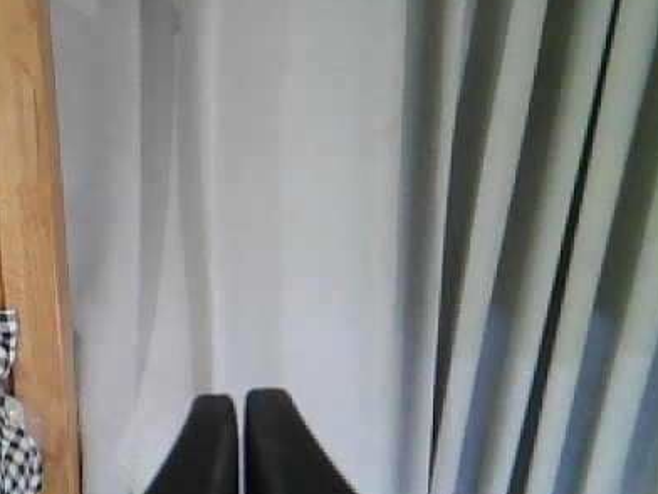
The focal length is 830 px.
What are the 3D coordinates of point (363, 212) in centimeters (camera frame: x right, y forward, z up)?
(4.1, 100.1, 4.1)

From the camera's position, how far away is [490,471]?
4.283ft

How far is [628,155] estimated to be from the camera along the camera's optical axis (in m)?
1.186

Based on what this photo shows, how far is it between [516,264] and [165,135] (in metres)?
0.529

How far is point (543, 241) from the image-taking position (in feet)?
3.785

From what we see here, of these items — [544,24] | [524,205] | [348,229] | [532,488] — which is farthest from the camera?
[532,488]

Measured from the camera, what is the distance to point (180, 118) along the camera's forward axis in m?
0.937

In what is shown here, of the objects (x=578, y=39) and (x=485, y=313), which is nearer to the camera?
(x=578, y=39)

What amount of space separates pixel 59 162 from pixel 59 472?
35.9 centimetres

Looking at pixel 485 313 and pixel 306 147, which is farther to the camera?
pixel 485 313

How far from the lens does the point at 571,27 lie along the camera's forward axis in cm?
107.0

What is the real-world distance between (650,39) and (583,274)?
311 millimetres

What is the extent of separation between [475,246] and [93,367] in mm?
524

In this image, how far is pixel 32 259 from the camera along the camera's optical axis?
2.827 feet

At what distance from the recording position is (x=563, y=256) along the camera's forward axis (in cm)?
117.9

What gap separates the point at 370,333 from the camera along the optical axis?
1046mm

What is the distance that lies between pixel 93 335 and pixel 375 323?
1.147 feet

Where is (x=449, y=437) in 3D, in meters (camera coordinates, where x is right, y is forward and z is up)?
(0.173, 1.250, -0.279)

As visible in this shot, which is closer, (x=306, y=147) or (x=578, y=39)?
(x=306, y=147)

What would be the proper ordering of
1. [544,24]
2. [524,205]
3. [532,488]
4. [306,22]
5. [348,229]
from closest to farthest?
[306,22] → [348,229] → [544,24] → [524,205] → [532,488]

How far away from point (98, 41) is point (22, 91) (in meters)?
0.151

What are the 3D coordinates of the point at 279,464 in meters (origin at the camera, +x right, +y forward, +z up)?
(-0.006, 0.094, -0.025)

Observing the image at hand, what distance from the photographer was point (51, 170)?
2.744 feet
